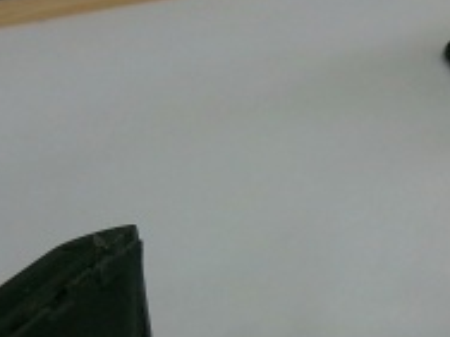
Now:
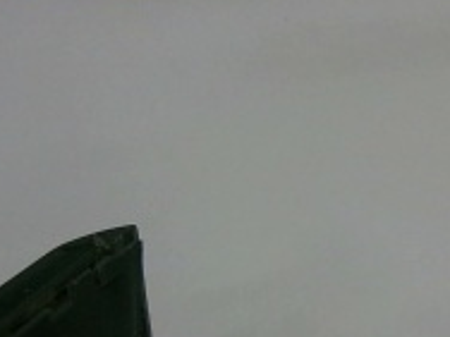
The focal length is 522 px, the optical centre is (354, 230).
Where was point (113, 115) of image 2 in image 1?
out of view
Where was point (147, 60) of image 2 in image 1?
[8, 126]
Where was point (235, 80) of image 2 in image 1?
[107, 141]
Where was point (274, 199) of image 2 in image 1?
hidden
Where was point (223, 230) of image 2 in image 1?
out of view
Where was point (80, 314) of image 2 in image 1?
on the gripper
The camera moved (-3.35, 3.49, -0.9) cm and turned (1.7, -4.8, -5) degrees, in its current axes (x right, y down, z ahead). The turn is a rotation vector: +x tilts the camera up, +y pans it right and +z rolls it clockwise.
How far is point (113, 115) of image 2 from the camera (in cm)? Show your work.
In image 1: out of view, so can't triangulate
Estimated depth ~ 24.9 cm
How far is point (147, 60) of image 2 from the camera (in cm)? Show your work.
In image 1: (8, 126)
Lens distortion: small
Corrected for the turn = (8, 126) rotated by (-1.7, 4.8, 5) degrees = (78, 120)
Parallax in x = 78 - 147 = -69 px
Pixels from centre = 78 - 354 = -276 px
Depth = (focal length * move right - pixels from centre * move ahead) / parallax = (522 * (-3.35) - (-276) * (-0.9)) / (-69) = (-1748.7 - 248.4) / (-69) = -1997.1 / (-69) = 28.9 cm
